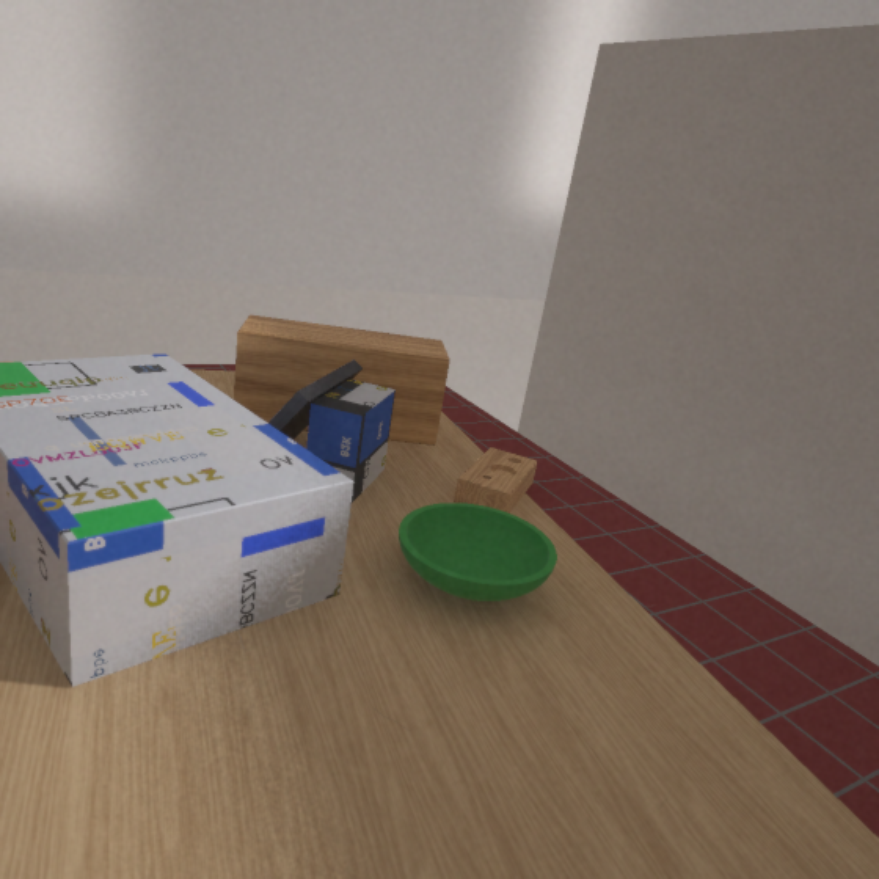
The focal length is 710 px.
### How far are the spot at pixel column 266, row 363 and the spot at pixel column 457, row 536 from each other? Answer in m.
0.213 m

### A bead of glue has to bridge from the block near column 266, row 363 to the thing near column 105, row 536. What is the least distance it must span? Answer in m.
0.062 m

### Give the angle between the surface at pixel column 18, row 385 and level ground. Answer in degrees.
0°

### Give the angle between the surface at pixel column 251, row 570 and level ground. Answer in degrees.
90°

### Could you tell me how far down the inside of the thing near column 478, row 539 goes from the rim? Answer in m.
0.022 m

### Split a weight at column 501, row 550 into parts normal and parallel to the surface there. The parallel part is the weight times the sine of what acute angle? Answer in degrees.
37°

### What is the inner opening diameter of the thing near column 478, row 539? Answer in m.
0.077 m

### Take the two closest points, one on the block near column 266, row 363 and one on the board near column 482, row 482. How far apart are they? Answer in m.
0.050 m

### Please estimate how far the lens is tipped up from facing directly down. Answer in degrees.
69°

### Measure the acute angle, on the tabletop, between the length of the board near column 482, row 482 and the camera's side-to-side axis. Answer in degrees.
68°

